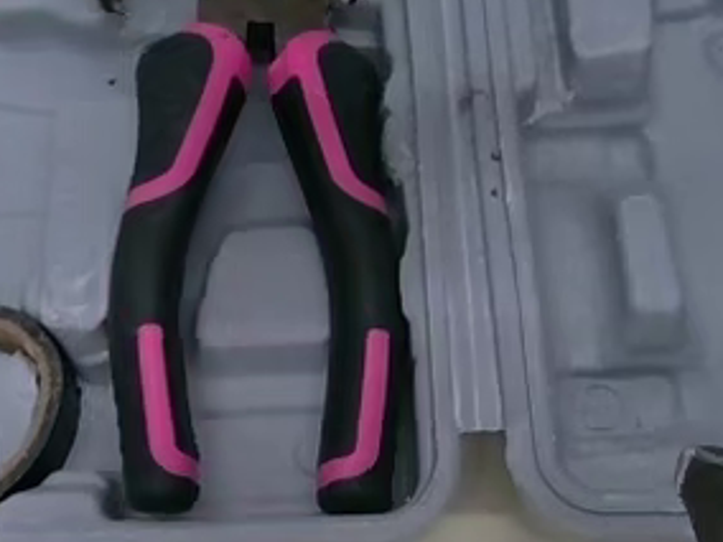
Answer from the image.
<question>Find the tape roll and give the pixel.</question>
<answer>x=54, y=410</answer>
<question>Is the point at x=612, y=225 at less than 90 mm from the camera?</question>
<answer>Nope</answer>
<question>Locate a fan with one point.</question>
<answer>Can't see any fan</answer>
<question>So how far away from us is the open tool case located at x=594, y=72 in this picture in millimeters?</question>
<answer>210</answer>
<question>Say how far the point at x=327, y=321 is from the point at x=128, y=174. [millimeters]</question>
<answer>52</answer>
